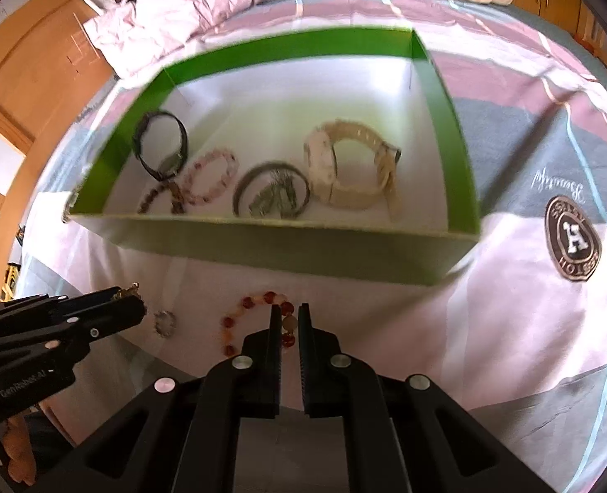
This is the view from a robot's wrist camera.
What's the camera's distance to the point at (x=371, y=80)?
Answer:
21.1 cm
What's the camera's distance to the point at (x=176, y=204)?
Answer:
20.4 cm
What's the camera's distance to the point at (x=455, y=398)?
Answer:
11.3 cm
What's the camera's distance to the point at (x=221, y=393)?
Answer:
6.2 cm
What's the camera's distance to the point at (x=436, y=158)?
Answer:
14.1 cm
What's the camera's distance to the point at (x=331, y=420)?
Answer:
12.5 cm
